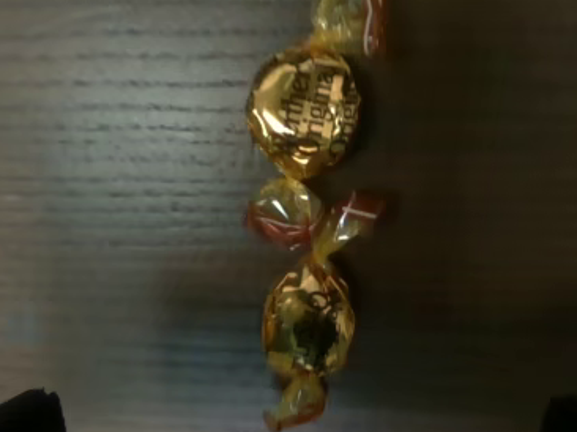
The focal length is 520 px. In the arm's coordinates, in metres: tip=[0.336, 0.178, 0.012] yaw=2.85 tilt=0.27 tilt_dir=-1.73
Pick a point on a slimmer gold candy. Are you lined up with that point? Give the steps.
Slimmer gold candy: at (308, 327)
Spot straight below the gripper: (311, 371)
Offset right in the picture ≈ -0.001 m
Offset up in the picture ≈ 0.009 m
Picture right, in the arm's axes = (cos(yaw), sin(yaw)) = (cos(2.85), sin(2.85)) = (-0.958, 0.287)
Picture up, in the arm's axes = (-sin(yaw), cos(yaw)) = (-0.287, -0.958)
Move = offset right × picture right + offset up × picture up = -0.001 × (-0.958, 0.287) + 0.009 × (-0.287, -0.958) = (-0.002, -0.009) m
Goal = tip + move = (0.336, 0.178) + (-0.002, -0.009) = (0.334, 0.169) m
Distance to move = √((-0.002)² + (-0.009)²) = 0.009 m
Lined up (within 0.02 m)? 0.009 < 0.02, so yes
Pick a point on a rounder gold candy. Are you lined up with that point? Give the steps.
Rounder gold candy: at (306, 108)
Spot straight below the gripper: (311, 371)
Offset right in the picture ≈ -0.002 m
Offset up in the picture ≈ 0.054 m
Picture right, in the arm's axes = (cos(yaw), sin(yaw)) = (cos(2.85), sin(2.85)) = (-0.958, 0.287)
Picture up, in the arm's axes = (-sin(yaw), cos(yaw)) = (-0.287, -0.958)
Move = offset right × picture right + offset up × picture up = -0.002 × (-0.958, 0.287) + 0.054 × (-0.287, -0.958) = (-0.014, -0.052) m
Goal = tip + move = (0.336, 0.178) + (-0.014, -0.052) = (0.322, 0.126) m
Distance to move = √((-0.014)² + (-0.052)²) = 0.054 m
Lined up (within 0.02 m)? 0.054 ≥ 0.02, so no
